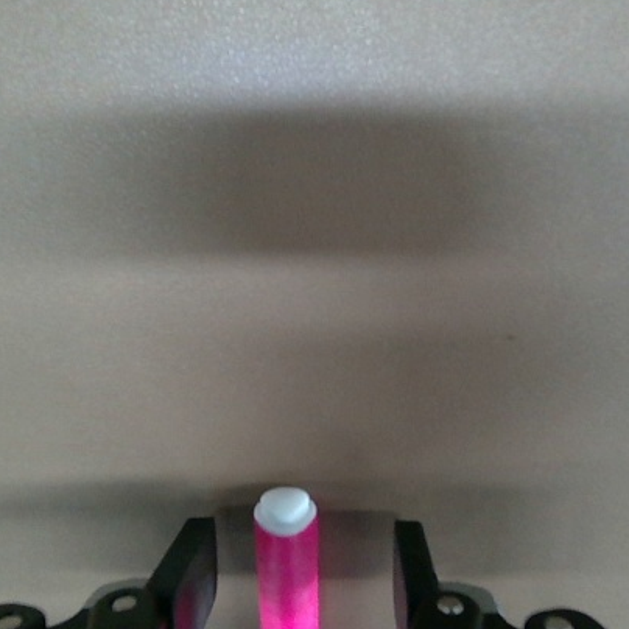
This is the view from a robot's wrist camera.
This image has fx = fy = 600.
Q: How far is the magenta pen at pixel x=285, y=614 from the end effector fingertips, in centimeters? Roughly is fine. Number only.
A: 2
